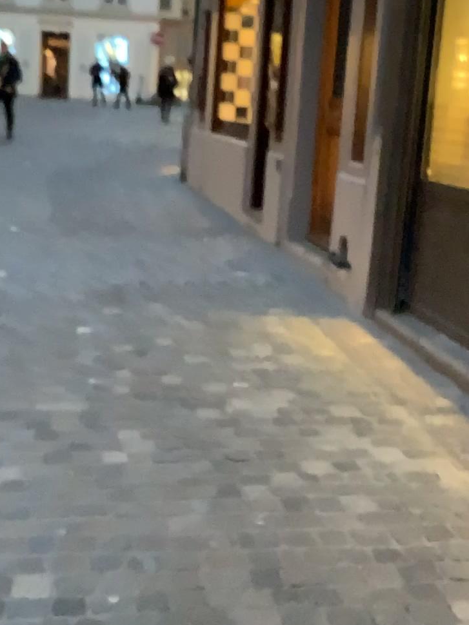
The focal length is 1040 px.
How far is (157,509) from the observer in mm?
2963

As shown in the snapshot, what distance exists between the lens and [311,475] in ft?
10.7

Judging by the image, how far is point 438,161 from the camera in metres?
4.86

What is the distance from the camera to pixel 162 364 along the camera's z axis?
4328 millimetres

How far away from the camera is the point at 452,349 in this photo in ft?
15.1

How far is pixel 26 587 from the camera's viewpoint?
250cm

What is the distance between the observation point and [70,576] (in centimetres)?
256

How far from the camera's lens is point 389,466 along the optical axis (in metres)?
3.37
